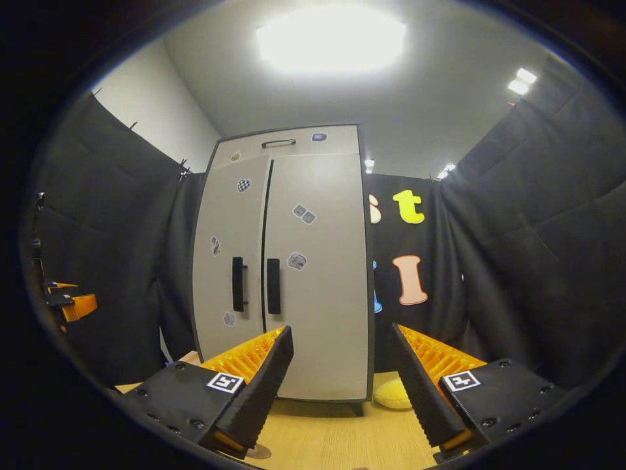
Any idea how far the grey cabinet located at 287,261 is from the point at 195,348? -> 1.033 meters
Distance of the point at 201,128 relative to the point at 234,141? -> 1.713 meters
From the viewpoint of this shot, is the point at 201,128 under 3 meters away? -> yes
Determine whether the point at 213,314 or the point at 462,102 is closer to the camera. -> the point at 213,314
